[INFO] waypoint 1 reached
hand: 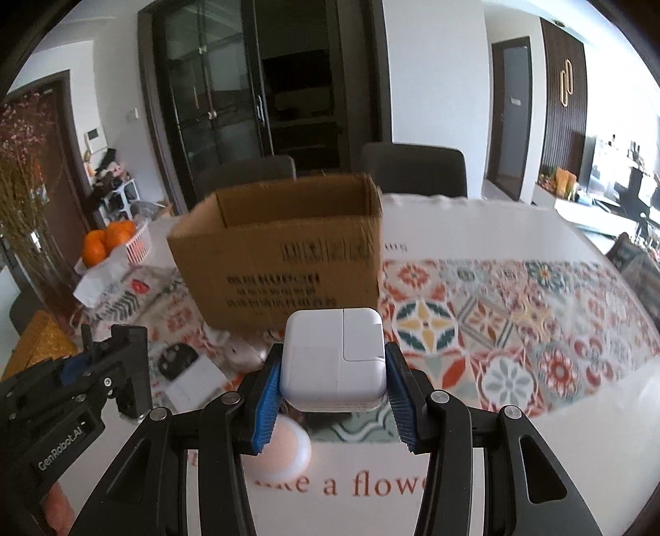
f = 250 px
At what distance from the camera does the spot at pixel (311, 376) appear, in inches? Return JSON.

{"estimate_in": 3.7}

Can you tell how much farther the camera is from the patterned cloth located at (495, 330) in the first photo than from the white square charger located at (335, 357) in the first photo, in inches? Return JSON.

{"estimate_in": 7.4}

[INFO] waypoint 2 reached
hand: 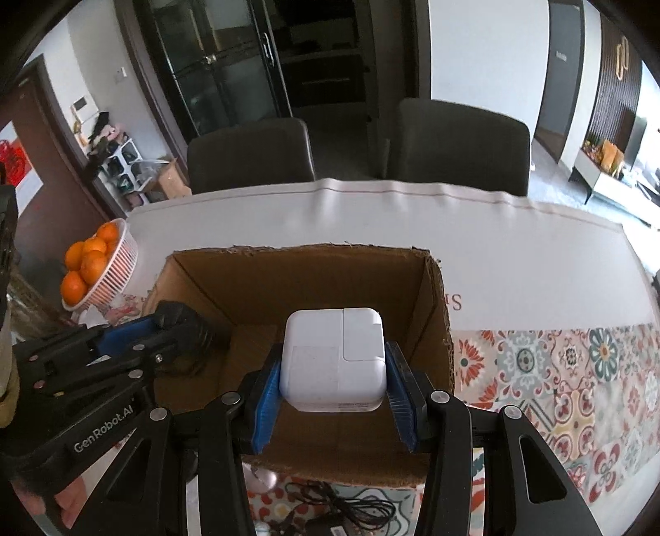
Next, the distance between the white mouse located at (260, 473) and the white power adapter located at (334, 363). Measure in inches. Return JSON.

{"estimate_in": 8.1}

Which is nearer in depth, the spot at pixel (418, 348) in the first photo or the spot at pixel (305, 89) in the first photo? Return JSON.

{"estimate": "spot at pixel (418, 348) in the first photo"}

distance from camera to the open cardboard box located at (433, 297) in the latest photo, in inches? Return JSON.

{"estimate_in": 6.2}

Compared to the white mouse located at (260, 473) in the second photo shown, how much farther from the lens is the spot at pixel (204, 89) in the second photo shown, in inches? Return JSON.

{"estimate_in": 32.1}

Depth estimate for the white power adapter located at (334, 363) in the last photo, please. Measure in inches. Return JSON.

{"estimate_in": 3.8}

